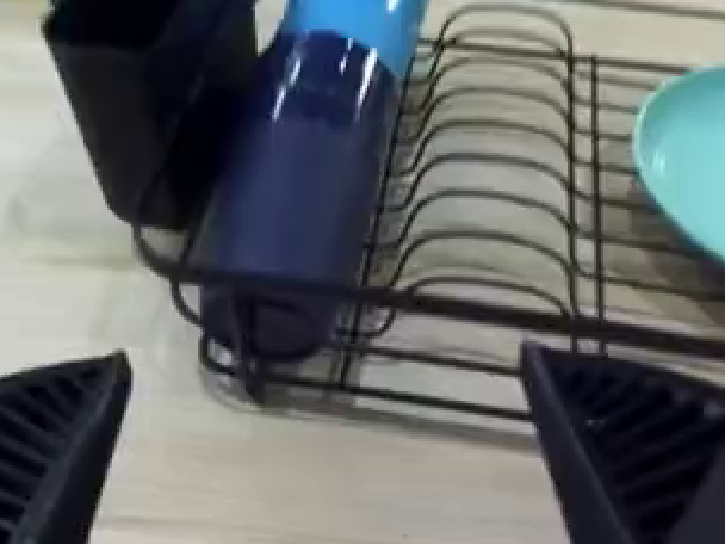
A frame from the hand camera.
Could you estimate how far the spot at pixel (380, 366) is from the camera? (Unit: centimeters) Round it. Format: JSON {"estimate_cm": 40}
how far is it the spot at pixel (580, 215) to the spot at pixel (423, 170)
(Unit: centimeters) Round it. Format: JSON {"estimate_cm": 9}
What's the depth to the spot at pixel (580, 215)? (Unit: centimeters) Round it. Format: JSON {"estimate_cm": 47}
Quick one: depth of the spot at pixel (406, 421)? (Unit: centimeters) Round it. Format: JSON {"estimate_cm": 38}
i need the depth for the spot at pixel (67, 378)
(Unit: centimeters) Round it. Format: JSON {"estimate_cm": 16}
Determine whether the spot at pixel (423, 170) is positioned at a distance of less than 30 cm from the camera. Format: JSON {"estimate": false}
